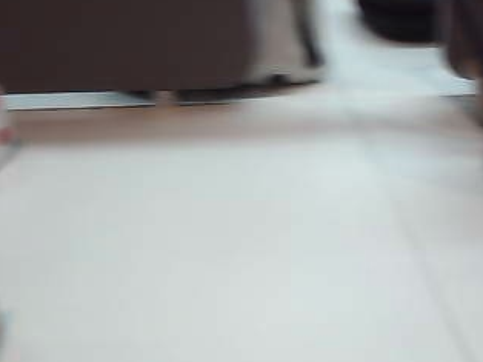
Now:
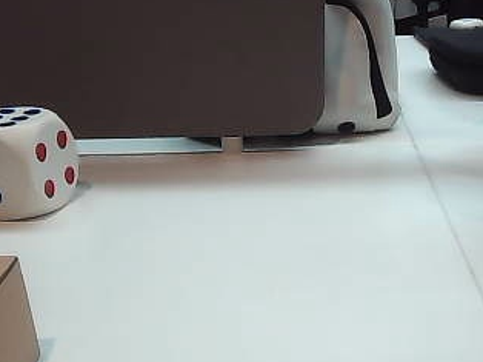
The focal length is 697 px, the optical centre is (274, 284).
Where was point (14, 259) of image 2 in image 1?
out of view
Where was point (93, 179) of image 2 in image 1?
[24, 137]
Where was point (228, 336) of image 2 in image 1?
[183, 303]
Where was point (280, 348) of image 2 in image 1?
[234, 313]
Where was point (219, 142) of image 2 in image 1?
[149, 96]
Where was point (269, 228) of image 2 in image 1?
[212, 189]
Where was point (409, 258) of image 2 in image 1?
[348, 217]
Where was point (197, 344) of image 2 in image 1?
[154, 311]
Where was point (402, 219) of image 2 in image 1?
[338, 177]
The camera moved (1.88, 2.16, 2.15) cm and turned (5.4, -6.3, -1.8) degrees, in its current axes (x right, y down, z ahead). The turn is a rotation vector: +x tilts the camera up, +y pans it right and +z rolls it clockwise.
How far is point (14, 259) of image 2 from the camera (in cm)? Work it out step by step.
Same point in image 1: out of view, so can't triangulate
Depth ≈ 39.4 cm
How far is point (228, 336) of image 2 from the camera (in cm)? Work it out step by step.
Same point in image 1: (183, 303)
Lens distortion: small
With the camera's turn undone = (183, 303) rotated by (-5.4, 6.3, 1.8) degrees = (258, 367)
Shift in y = 367 - 336 = 31 px
Pixels from centre = 367 - 284 = 83 px
Depth = (focal length · move down - pixels from centre · move ahead) / shift = (697 · 2.16 - 83 · 2.15) / 31 = (1505.52 - 178.45) / 31 = 1327.07 / 31 = 42.8 cm
